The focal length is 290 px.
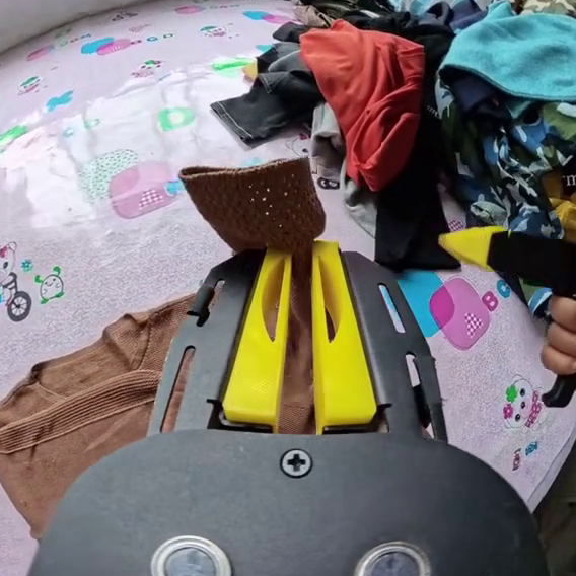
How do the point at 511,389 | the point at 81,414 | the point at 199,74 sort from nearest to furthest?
1. the point at 81,414
2. the point at 511,389
3. the point at 199,74

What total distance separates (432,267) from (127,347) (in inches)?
20.89

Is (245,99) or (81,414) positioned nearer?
(81,414)

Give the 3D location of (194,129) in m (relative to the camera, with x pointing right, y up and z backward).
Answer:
(-0.210, 0.345, -0.547)

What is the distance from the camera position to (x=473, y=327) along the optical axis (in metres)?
0.473

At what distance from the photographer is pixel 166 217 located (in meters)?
0.460

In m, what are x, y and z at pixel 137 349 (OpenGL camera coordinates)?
(-0.207, -0.090, -0.363)

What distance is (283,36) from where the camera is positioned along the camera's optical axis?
75.1 cm

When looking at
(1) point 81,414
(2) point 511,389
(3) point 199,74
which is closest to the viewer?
(1) point 81,414

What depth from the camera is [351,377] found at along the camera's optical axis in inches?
2.93

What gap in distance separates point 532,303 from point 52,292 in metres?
0.868

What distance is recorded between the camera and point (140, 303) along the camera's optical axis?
402mm

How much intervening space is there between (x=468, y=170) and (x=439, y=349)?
1.266ft

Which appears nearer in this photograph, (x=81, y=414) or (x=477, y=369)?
(x=81, y=414)

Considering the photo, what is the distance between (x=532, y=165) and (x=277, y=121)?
1.857 feet

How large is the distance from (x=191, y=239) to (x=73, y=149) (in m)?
0.392

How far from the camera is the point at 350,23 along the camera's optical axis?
48.0 cm

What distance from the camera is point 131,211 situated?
1.489 ft

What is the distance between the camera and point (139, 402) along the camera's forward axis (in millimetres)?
336

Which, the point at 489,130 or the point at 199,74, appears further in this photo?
the point at 199,74

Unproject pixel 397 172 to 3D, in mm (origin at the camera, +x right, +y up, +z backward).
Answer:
(203, 208, -476)

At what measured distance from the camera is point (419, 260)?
494 millimetres

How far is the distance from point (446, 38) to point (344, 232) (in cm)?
56.8
